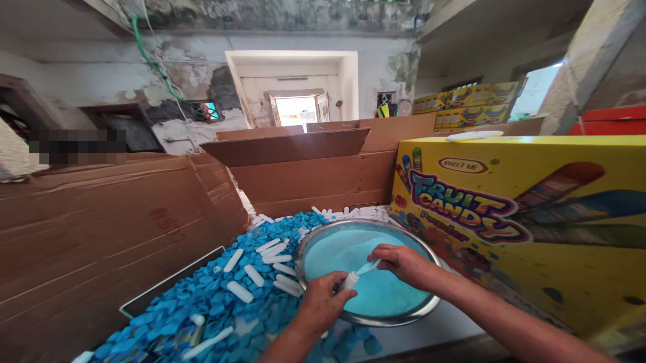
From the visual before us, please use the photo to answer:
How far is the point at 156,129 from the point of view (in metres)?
2.738

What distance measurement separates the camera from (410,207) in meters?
0.590

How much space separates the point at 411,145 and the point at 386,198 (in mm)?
382

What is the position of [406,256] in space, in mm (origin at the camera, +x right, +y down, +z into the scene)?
(147, 163, 262)

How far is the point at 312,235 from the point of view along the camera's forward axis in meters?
0.546

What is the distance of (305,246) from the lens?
510mm

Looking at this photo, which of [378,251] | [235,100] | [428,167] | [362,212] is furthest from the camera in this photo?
[235,100]

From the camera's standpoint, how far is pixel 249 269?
0.470 metres

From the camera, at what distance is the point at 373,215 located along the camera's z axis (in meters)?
0.765

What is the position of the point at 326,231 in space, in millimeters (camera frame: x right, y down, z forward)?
(34, 247, 601)

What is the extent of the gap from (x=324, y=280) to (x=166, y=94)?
11.583ft

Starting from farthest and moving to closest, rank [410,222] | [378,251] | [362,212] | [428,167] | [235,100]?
[235,100] > [362,212] > [410,222] > [428,167] > [378,251]

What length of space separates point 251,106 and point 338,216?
385.2 cm

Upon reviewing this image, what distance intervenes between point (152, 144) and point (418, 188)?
16.610 ft

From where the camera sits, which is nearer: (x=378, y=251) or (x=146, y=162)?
(x=378, y=251)

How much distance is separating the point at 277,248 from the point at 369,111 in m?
3.355

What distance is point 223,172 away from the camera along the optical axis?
608 mm

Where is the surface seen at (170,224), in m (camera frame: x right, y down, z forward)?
(-0.390, 0.148, 0.418)

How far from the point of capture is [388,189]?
2.487 feet

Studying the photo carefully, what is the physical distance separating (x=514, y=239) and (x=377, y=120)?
52.5cm

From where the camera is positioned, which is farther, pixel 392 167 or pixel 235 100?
pixel 235 100

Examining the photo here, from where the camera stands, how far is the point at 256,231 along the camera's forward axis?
25.32 inches

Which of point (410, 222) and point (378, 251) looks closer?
point (378, 251)
